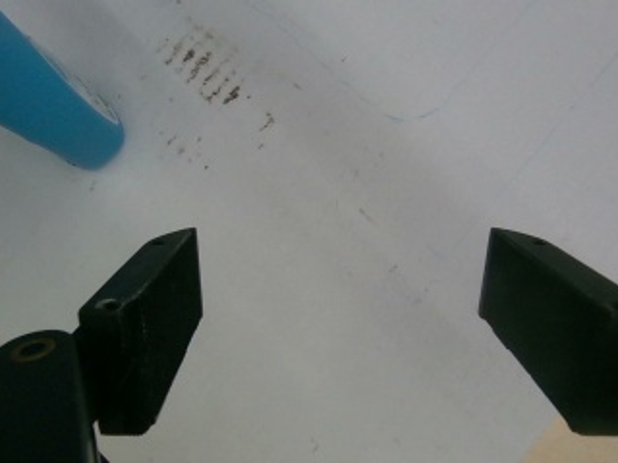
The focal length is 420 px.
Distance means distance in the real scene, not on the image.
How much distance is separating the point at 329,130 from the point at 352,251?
0.287ft

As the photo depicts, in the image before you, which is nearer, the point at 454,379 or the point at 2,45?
the point at 2,45

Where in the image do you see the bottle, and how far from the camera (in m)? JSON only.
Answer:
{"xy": [10, 91], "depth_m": 0.186}

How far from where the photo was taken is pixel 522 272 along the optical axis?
0.090 metres

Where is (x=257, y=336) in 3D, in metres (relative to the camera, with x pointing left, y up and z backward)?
(0.034, -0.070, -0.280)

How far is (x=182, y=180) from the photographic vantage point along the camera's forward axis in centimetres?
29.3

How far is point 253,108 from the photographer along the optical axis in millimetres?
299

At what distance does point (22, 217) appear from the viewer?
0.956ft

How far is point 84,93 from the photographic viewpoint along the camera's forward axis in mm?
244

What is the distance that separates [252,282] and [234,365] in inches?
2.20

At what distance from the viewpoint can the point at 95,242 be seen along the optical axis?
28.9 cm

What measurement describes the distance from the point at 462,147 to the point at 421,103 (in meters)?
0.043

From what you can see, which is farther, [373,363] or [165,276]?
[373,363]

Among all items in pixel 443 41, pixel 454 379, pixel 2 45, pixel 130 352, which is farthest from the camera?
pixel 443 41

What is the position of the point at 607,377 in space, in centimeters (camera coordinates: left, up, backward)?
(-5.0, -2.5, -7.1)

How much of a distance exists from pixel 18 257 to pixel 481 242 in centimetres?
32.1

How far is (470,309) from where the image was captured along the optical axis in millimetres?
281

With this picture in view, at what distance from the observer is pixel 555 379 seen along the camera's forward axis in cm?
8.1
